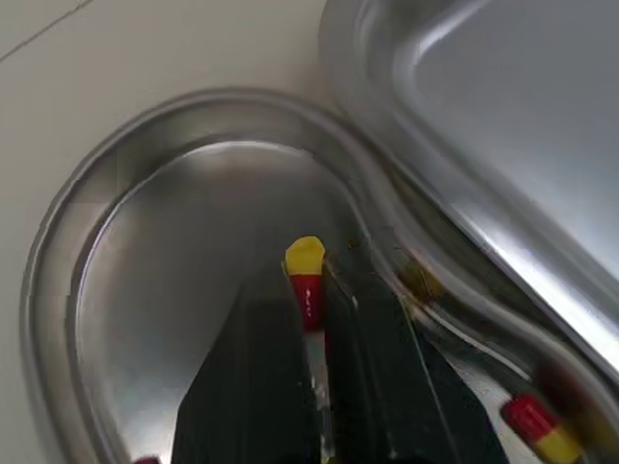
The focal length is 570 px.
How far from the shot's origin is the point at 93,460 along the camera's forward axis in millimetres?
153

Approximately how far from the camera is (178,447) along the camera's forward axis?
0.200 feet

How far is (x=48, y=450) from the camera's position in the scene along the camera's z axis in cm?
14.8

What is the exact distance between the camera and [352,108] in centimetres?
16.3

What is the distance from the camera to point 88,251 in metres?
0.182

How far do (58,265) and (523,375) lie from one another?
0.139 meters

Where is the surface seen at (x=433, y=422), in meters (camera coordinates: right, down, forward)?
(0.013, 0.020, 0.062)

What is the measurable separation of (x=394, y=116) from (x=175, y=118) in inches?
2.74

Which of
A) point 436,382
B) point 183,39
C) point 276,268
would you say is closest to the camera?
point 436,382

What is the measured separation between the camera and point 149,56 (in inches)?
8.26

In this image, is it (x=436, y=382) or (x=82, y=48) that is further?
(x=82, y=48)

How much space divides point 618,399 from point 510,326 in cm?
2.7

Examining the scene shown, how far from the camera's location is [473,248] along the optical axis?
5.73 inches

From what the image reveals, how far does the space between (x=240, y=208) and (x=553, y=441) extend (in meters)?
0.106

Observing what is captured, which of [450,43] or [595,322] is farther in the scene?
[450,43]

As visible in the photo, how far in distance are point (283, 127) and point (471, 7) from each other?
8.6 cm

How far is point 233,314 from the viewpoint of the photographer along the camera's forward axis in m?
0.076

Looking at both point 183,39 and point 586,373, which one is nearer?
point 586,373

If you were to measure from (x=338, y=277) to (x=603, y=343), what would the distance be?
0.080m

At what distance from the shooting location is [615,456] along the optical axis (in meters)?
0.132

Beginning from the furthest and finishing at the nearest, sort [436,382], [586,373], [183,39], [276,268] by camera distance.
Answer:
1. [183,39]
2. [586,373]
3. [276,268]
4. [436,382]

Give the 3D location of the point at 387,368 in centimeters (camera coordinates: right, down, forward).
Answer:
(0.9, 1.6, 6.7)

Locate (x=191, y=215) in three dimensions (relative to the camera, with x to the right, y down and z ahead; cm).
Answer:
(-3.8, -0.5, 18.3)
